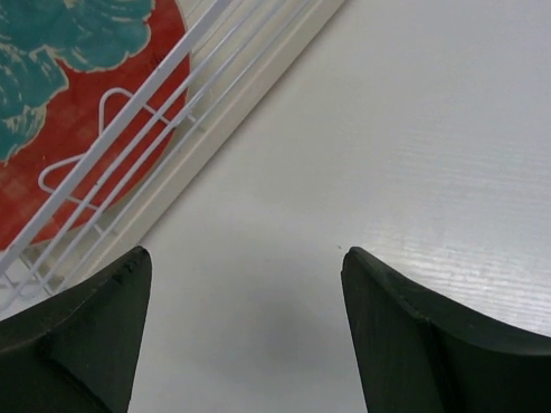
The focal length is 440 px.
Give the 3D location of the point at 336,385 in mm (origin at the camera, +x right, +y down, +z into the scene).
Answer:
(43, 125, 314)

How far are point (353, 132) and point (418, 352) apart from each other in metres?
0.272

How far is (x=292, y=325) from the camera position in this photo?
0.328 meters

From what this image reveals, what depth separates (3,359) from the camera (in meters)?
0.059

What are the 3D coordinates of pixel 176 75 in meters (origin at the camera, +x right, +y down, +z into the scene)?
(-0.068, -0.090, 0.294)

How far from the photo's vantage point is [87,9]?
0.782 ft

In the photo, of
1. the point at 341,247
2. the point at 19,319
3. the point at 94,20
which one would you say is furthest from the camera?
the point at 341,247

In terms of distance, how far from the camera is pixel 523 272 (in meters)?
0.298

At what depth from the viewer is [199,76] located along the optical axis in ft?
1.121

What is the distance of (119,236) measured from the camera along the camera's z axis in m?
0.329

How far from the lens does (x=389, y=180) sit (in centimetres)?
32.9

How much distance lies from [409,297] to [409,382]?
0.059ft

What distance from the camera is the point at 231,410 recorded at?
1.076ft

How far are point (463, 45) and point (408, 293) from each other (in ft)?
0.961

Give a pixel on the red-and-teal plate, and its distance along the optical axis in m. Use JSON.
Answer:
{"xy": [0, 86], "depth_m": 0.235}

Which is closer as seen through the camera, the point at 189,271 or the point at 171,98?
the point at 171,98

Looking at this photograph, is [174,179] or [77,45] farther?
[174,179]

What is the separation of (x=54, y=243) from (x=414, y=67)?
0.289 m
